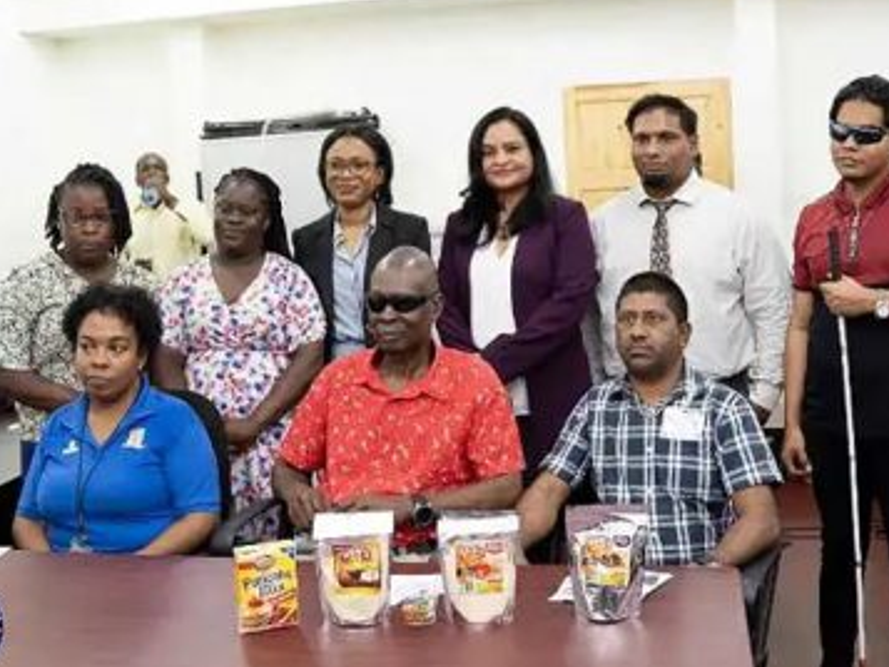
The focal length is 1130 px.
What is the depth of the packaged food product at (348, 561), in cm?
158.4
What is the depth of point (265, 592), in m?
1.59
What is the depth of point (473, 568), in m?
1.59
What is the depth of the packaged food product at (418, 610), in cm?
161.0
